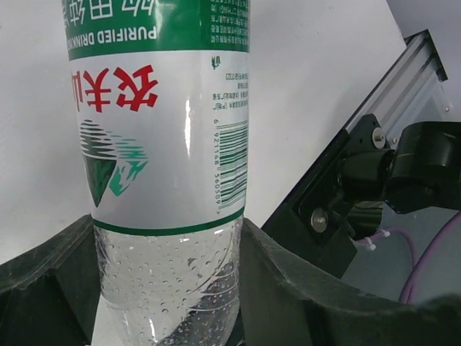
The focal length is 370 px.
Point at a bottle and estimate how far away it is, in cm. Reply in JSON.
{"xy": [157, 25], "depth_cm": 9.6}
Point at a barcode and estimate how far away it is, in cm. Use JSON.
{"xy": [233, 131], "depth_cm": 11.5}
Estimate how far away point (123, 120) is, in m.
0.106
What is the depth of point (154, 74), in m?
0.100
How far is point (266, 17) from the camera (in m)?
0.425
